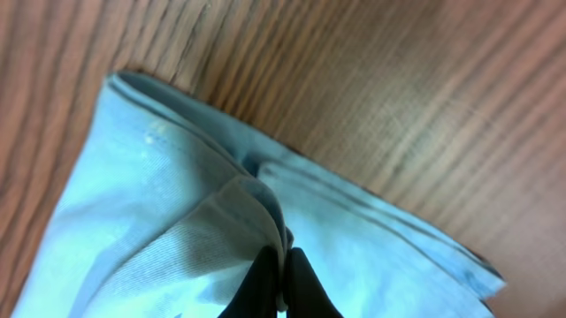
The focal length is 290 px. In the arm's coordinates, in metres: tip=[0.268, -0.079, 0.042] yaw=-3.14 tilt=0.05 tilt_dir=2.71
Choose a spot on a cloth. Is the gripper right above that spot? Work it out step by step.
Cloth: at (189, 190)
Spot straight below the gripper: (277, 208)
Offset right in the picture ≈ -0.037 m
Offset up in the picture ≈ 0.006 m
Picture right, in the arm's axes = (cos(yaw), sin(yaw)) = (cos(-3.14), sin(-3.14)) = (-1.000, -0.002)
Picture up, in the arm's axes = (-sin(yaw), cos(yaw)) = (0.002, -1.000)
Move = offset right · picture right + offset up · picture up = -0.037 · (-1.000, -0.002) + 0.006 · (0.002, -1.000) = (0.037, -0.006) m
Target = tip + move = (0.268, -0.079) + (0.037, -0.006) = (0.305, -0.085) m
Length of the move = √(0.037² + (-0.006)²) = 0.037 m
Lined up (within 0.02 m)? 0.037 ≥ 0.02, so no
